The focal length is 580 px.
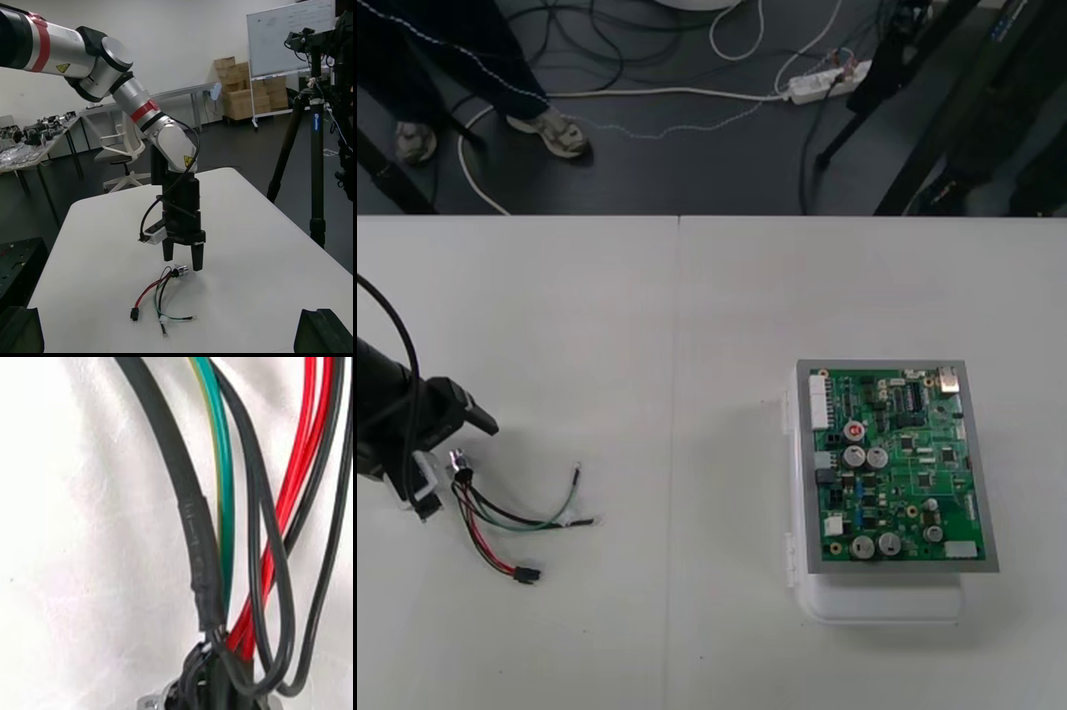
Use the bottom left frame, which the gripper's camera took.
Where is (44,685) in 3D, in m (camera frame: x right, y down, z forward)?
(-0.032, 0.038, 0.142)

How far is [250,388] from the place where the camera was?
13.7 cm

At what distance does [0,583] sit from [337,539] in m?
0.082

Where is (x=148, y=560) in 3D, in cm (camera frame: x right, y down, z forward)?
(-0.7, 0.6, 13.9)

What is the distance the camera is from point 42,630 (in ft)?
0.468

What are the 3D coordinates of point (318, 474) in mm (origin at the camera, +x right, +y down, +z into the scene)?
(30, -13, 125)

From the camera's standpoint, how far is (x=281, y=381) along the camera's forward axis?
0.136m

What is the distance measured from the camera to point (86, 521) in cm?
14.2

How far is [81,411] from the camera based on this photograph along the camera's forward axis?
143mm

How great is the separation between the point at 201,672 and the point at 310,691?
0.035 metres

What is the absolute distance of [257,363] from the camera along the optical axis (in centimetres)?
13.7

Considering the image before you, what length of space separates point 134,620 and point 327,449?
2.34 inches

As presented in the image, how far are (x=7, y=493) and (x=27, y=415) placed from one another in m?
0.020

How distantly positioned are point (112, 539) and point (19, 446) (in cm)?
3.3

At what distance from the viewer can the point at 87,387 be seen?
14.3cm

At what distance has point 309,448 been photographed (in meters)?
0.121

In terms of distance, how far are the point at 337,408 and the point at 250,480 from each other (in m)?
0.024

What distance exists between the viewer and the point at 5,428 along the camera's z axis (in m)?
0.145
